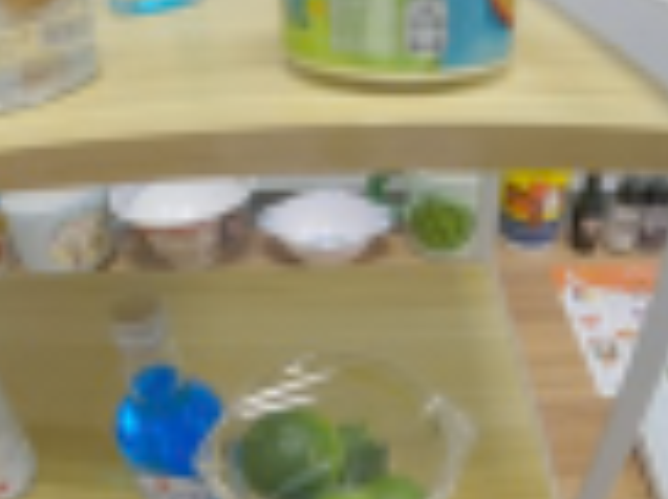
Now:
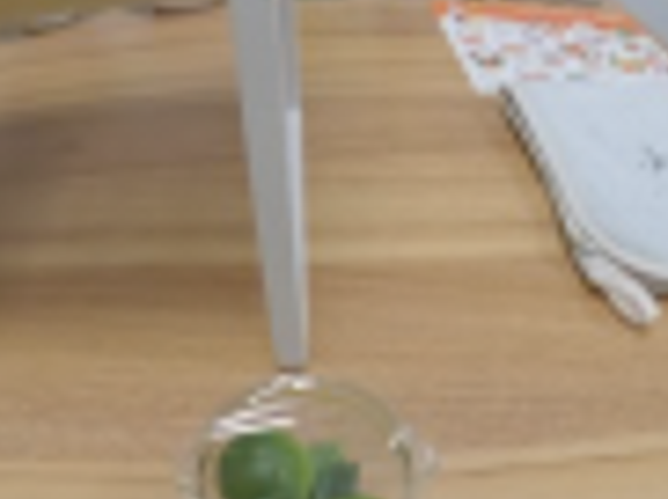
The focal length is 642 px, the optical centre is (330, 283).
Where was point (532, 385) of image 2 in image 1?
out of view
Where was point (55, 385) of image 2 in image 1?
out of view
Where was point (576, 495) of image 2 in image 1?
out of view
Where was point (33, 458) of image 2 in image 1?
out of view
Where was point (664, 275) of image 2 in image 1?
out of view
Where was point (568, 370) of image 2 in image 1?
out of view
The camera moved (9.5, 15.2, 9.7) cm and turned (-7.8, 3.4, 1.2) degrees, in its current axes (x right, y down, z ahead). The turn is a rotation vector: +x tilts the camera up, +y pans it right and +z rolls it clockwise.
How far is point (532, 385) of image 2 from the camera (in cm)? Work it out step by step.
Match in image 1: out of view, so can't triangulate
Depth ≈ 24.3 cm
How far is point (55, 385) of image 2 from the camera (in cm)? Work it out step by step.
Match in image 1: out of view, so can't triangulate
Depth ≈ 24.5 cm
